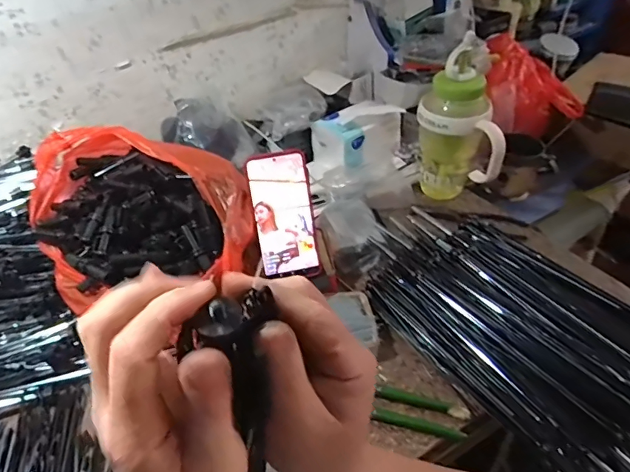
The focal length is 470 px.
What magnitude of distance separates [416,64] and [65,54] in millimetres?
610

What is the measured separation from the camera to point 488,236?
71.4 centimetres

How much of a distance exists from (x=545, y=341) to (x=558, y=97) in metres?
0.554

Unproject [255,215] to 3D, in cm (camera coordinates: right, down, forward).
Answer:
(-7.6, -2.7, 58.5)

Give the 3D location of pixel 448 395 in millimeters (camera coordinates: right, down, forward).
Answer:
(150, 180, 557)

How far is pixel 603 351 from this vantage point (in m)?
0.545

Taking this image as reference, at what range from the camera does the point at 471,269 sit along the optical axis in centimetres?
63.3

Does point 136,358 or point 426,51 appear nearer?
point 136,358

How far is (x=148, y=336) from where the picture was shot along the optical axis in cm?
17.4

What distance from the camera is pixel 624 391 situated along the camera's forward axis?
503 mm

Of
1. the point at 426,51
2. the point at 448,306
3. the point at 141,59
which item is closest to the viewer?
the point at 448,306

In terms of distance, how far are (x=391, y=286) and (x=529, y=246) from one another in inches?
8.83

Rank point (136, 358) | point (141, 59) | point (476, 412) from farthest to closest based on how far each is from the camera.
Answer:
point (141, 59) > point (476, 412) > point (136, 358)

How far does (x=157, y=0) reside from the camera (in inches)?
28.13

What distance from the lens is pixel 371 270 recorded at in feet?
2.290

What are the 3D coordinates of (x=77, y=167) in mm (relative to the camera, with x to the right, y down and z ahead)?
(-327, -95, 610)

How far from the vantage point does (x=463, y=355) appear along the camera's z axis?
573 millimetres

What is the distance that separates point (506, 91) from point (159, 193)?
26.21 inches

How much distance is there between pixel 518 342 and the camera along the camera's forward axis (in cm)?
54.8

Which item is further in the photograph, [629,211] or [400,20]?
[629,211]

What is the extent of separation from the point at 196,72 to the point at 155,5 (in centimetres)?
14.2

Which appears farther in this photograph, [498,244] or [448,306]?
[498,244]

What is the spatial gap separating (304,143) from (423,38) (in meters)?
0.319
